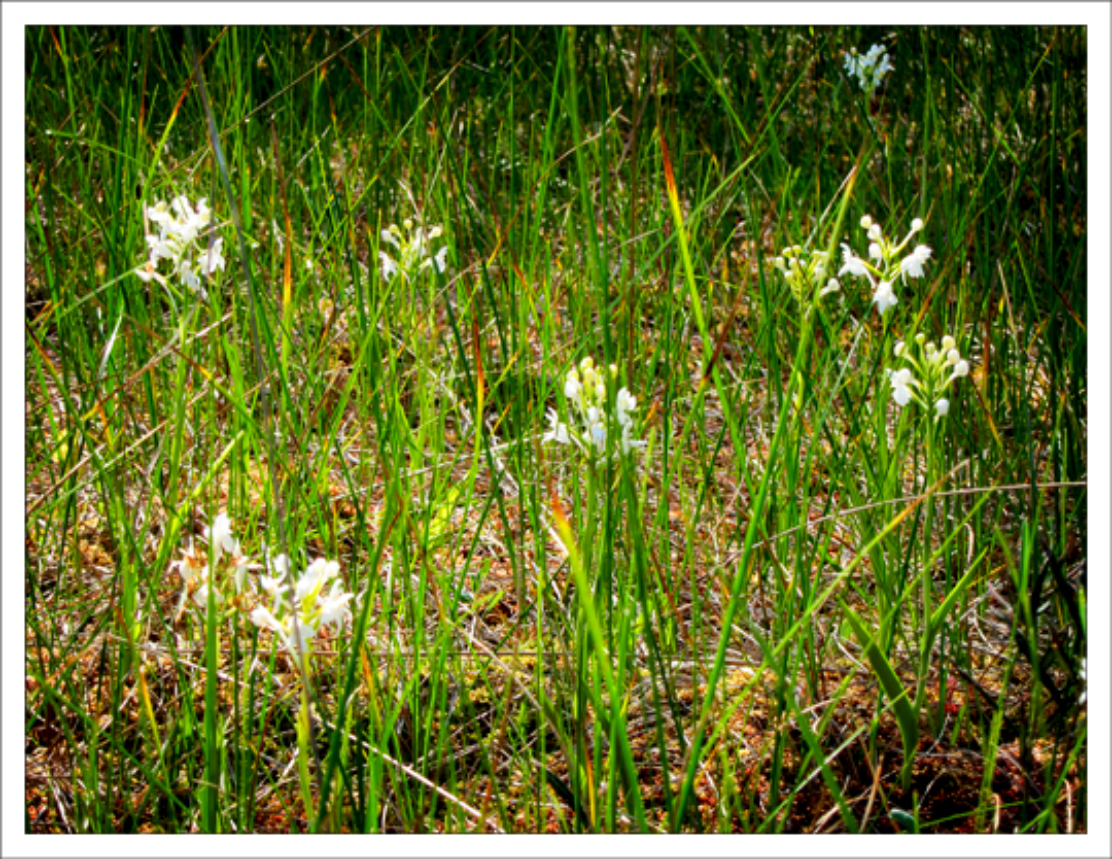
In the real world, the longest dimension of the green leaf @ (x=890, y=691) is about 11.0 cm.
